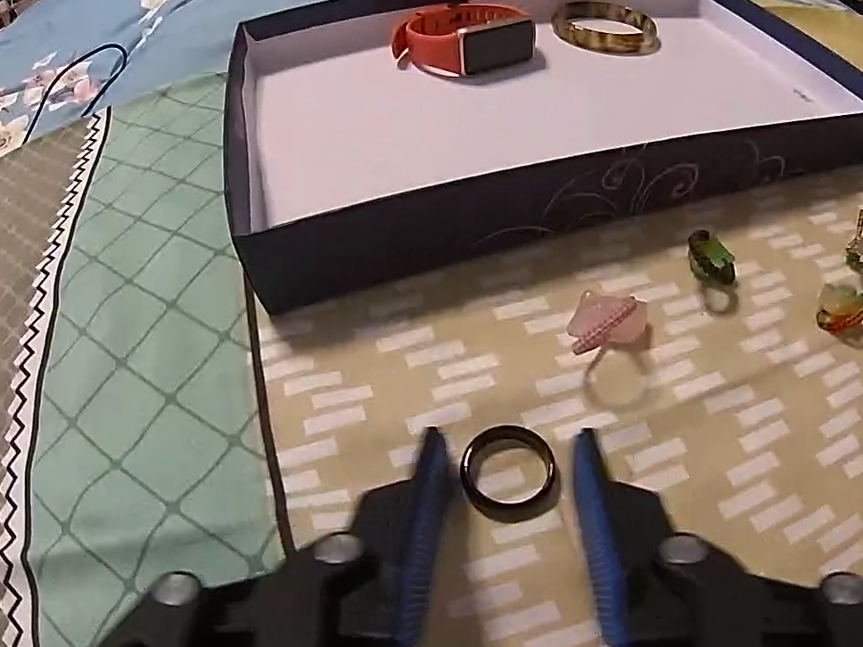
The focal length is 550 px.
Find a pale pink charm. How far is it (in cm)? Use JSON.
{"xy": [603, 318], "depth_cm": 15.8}
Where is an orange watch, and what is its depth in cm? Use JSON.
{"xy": [455, 36], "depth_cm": 23.2}
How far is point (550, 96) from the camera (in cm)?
24.1
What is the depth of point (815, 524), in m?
0.12
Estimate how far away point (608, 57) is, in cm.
27.2
